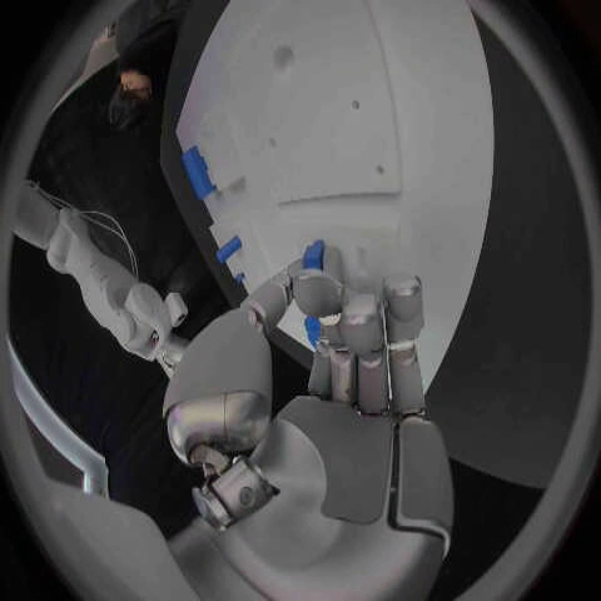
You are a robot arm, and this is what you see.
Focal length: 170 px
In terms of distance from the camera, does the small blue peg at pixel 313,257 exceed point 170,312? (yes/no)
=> no
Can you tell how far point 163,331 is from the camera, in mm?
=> 269 mm
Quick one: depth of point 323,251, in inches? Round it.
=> 5 in
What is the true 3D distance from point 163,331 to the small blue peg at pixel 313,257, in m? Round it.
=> 0.33 m
